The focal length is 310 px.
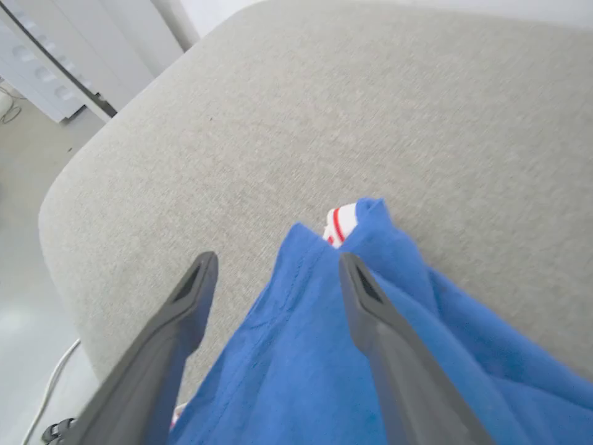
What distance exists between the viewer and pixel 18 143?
1353mm

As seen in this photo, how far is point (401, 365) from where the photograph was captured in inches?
2.57

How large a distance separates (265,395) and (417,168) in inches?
6.44

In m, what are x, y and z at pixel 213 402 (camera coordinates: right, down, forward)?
(-0.040, 0.085, 0.142)

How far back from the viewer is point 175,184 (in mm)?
278

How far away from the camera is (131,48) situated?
84.3 cm

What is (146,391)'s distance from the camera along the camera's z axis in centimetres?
6.0

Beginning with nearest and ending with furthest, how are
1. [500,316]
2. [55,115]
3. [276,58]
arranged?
[500,316] < [276,58] < [55,115]

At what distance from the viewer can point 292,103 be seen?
28.0cm

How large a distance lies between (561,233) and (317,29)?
32.1 cm

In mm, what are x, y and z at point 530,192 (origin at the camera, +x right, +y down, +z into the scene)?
(134, -17, 178)

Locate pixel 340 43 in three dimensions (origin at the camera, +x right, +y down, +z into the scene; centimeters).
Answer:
(4.6, -18.9, 32.1)

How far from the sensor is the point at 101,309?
0.828 feet

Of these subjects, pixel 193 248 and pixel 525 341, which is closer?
pixel 525 341

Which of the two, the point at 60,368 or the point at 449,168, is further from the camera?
the point at 60,368

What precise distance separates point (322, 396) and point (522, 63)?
0.28m

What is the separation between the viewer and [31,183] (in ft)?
3.73

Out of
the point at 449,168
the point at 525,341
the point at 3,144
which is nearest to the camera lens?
the point at 525,341

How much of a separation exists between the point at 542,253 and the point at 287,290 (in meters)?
0.13

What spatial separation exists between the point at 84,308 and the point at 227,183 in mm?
174

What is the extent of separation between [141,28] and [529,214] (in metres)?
1.07

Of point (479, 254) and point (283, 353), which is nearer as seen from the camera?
point (283, 353)

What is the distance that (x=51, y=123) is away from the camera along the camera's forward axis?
1.33 meters
